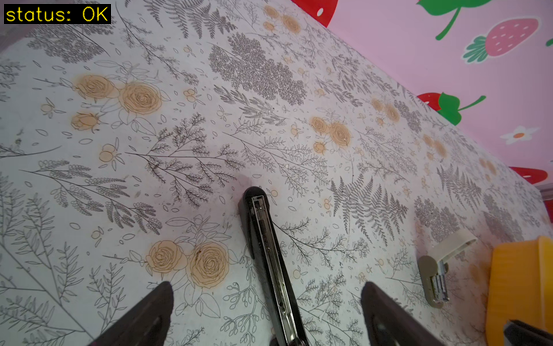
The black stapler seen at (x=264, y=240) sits 4in from the gripper's fingertips.
